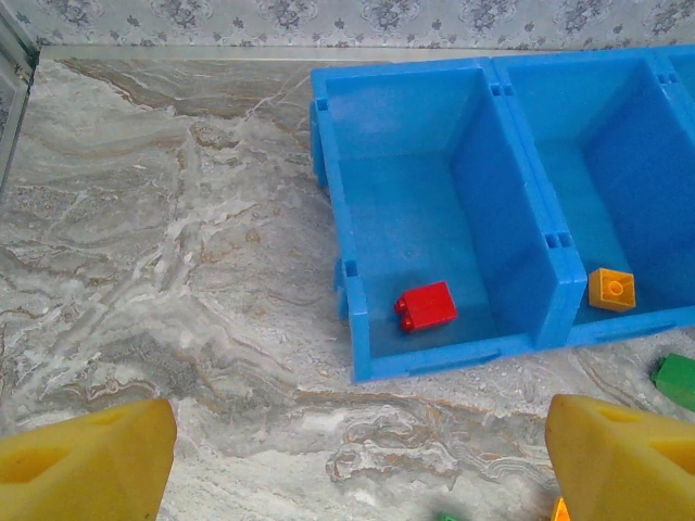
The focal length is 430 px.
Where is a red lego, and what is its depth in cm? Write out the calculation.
Position in the image: (426, 306)
Edges: (400, 314), (452, 299)
Size in the image = √((452 − 400)² + (314 − 299)²) = 54 px
True size ≈ 4.5 cm
Distance = focal length × true size / size in the image = 430 × 4.5 / 54 = 35.8 cm
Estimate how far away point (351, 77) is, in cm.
33.7
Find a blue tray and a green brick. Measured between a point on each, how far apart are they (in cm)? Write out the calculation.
Blue tray: at (501, 178), depth ≈ 34.5 cm
Green brick: at (674, 379), depth ≈ 36.1 cm
Gap in the image plane ≈ 22.9 cm
Depth gap = 36.1 − 34.5 = 1.6 cm
Distance = √(gap in the image plane² + depth gap²) = √(22.9² + 1.6²) = 23.0 cm
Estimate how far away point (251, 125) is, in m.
0.449
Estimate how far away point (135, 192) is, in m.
0.411
